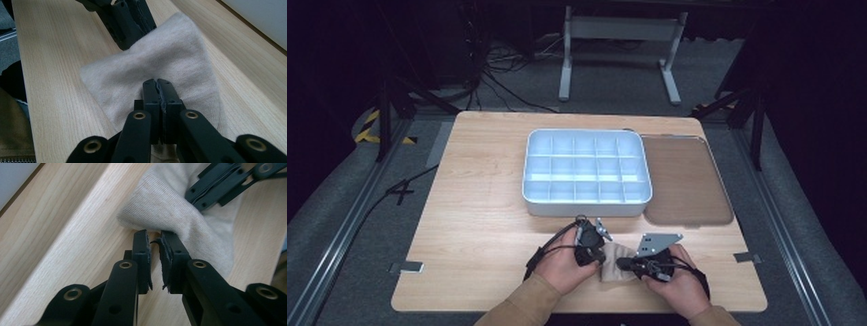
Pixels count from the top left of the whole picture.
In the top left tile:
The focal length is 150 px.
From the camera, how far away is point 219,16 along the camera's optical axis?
0.16 metres

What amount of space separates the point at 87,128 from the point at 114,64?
57 mm

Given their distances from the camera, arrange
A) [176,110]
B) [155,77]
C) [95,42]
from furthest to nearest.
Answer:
[95,42], [155,77], [176,110]

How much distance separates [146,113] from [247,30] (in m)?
0.15

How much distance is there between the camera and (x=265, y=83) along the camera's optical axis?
0.12m

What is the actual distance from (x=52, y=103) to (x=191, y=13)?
167 millimetres

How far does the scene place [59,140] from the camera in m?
0.11

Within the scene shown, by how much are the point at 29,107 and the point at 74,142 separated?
0.05 meters

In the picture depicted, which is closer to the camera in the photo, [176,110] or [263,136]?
[176,110]

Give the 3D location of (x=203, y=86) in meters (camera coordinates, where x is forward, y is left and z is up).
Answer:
(0.088, -0.036, -0.003)

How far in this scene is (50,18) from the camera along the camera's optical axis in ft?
0.57

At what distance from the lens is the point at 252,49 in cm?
13.7

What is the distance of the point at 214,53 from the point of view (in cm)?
13.8

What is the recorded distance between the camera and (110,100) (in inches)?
3.73

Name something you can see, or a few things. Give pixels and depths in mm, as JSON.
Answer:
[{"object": "cloth", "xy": [168, 54], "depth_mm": 85}]

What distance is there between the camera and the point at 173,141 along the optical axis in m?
0.07

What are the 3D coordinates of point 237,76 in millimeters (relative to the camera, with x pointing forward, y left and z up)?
(126, -81, 4)

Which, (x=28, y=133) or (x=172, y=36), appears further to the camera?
(x=28, y=133)
